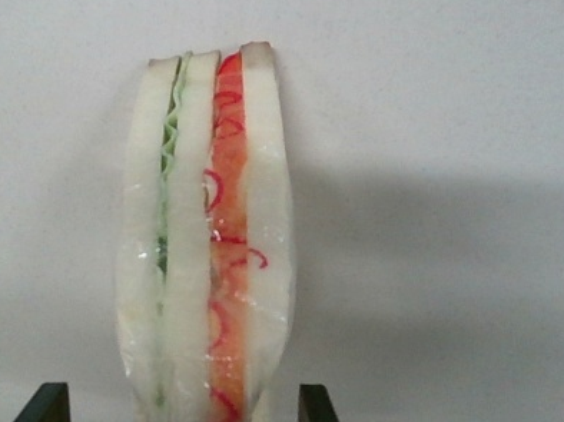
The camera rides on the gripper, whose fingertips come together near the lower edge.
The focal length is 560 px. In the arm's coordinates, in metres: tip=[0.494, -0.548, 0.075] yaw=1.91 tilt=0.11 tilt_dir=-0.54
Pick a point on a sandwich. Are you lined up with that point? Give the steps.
Sandwich: pixel (203, 289)
Spot straight below the gripper: (187, 404)
Offset right in the image ≈ 0.007 m
Offset up in the image ≈ 0.037 m
Image right, in the arm's axes = (cos(yaw), sin(yaw)) = (cos(1.91), sin(1.91)) = (-0.333, 0.943)
Image up, in the arm's axes = (-sin(yaw), cos(yaw)) = (-0.943, -0.333)
Move = offset right · image right + offset up · image up = 0.007 · (-0.333, 0.943) + 0.037 · (-0.943, -0.333) = (-0.037, -0.006) m
Goal = tip + move = (0.494, -0.548) + (-0.037, -0.006) = (0.457, -0.554) m
Distance to move = √((-0.037)² + (-0.006)²) = 0.037 m
Lined up (within 0.02 m)? 0.037 ≥ 0.02, so no
